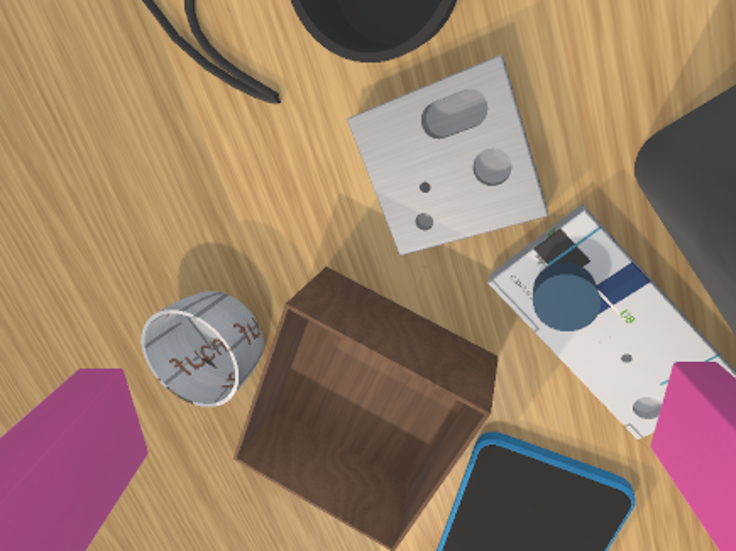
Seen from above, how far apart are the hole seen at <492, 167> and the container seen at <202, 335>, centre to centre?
17.6cm
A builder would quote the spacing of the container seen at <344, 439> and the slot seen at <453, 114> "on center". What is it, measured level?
14.3cm
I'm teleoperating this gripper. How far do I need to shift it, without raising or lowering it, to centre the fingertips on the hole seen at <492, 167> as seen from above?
3.1cm
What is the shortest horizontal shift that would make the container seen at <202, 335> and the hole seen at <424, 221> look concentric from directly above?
14.1cm
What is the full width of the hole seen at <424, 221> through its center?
0.8cm
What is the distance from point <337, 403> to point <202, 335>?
8.6cm
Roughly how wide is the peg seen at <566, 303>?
2.4cm
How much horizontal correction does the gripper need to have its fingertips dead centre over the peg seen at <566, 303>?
4.3cm
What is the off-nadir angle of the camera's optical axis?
32 degrees
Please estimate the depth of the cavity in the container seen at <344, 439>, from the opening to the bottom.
3.7cm
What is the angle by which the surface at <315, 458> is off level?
90 degrees
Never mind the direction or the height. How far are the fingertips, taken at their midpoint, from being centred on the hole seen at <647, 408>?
10.3cm
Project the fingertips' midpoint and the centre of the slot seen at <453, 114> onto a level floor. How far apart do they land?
5.0cm
